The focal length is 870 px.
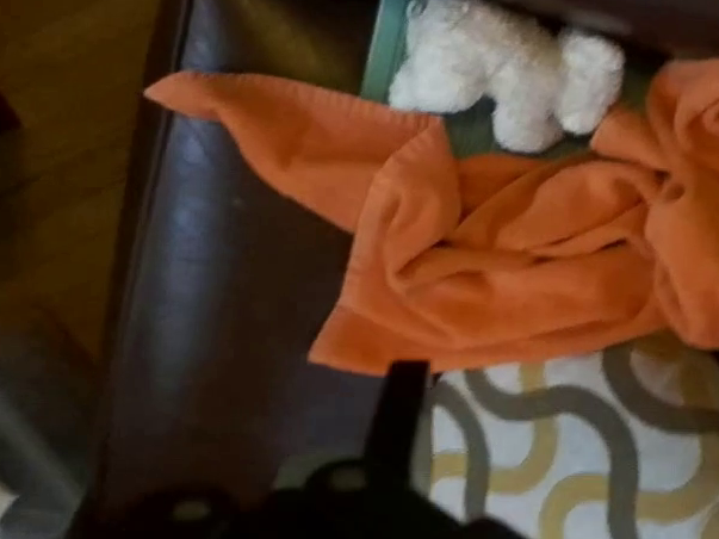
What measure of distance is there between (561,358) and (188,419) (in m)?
0.350

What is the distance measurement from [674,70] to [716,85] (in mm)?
44

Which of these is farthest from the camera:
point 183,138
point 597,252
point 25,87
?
point 25,87

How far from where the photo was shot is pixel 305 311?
0.770m

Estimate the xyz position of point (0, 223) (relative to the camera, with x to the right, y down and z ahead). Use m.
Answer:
(-0.467, -0.059, 1.250)

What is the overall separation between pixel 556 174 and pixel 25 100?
790 millimetres

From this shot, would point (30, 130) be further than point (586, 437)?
Yes

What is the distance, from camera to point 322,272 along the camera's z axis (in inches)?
29.74

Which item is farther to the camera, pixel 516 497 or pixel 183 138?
pixel 183 138

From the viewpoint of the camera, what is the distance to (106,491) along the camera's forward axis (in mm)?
849

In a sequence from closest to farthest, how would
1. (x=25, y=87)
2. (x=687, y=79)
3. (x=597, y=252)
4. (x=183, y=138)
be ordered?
(x=687, y=79)
(x=597, y=252)
(x=183, y=138)
(x=25, y=87)

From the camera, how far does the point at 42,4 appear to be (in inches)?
45.09

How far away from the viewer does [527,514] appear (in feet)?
2.123

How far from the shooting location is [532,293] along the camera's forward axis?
0.654 meters

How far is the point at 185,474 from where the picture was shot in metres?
0.841

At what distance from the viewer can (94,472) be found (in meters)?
0.852

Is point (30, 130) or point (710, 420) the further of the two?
point (30, 130)

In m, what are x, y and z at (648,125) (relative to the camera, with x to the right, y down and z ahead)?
(0.210, -0.106, 0.620)

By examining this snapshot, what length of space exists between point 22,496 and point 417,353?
1.932ft

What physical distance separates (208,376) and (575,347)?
1.085 ft

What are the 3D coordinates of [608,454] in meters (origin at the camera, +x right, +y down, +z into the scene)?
(0.182, 0.136, 0.620)

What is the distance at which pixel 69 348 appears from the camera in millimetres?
1293

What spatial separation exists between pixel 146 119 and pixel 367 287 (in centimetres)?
24.1
